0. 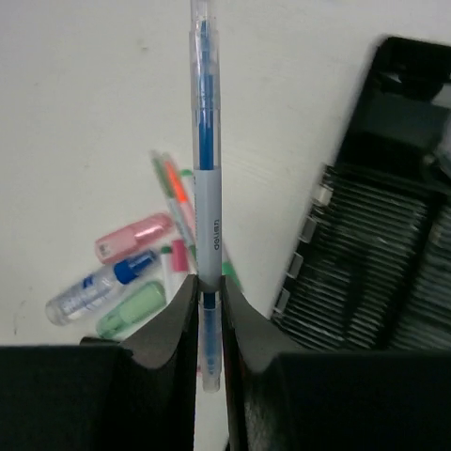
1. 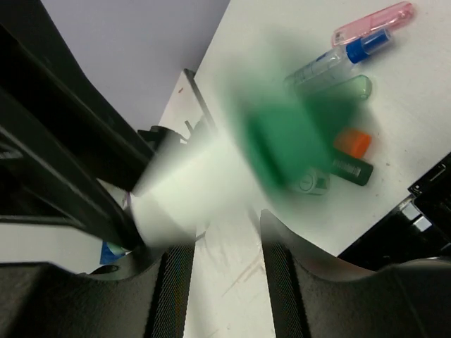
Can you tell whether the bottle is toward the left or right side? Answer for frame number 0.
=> left
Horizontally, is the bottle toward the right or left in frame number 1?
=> right
